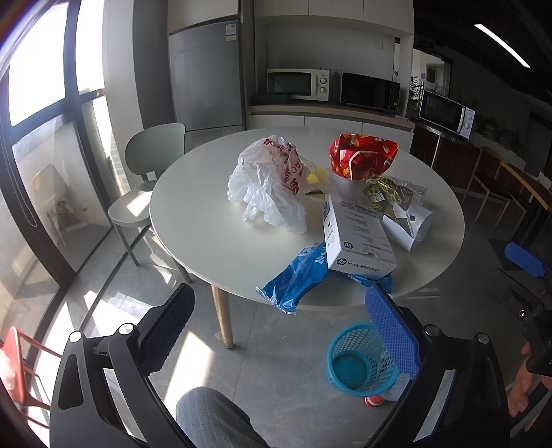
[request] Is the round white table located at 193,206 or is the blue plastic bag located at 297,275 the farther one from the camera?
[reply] The round white table.
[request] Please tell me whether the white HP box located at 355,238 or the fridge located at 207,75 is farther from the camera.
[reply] The fridge.
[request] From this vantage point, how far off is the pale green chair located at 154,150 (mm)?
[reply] 986 mm.
